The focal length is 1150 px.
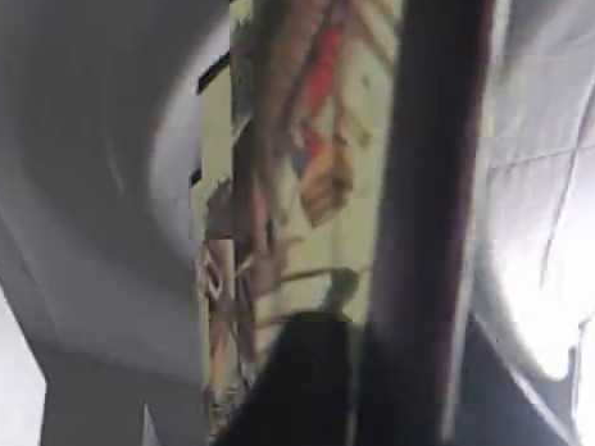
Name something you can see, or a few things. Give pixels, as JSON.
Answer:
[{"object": "guard", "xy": [443, 112]}]

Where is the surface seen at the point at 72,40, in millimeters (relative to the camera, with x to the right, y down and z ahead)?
(-317, -258, 1633)

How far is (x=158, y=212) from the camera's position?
6.865 feet

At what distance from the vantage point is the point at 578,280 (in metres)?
2.596

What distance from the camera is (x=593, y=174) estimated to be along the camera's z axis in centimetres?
220.5

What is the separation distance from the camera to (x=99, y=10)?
159.0 cm

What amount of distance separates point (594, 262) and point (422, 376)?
2.528m

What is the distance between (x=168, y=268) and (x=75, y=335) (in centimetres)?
31.3

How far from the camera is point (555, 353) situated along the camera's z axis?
9.486ft

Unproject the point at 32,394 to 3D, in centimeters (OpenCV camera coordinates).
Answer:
(-16.1, 10.3, 72.9)

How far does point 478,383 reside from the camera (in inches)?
3.92

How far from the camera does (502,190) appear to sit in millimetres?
2192

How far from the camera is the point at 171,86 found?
1775 mm

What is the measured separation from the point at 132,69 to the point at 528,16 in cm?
60.7
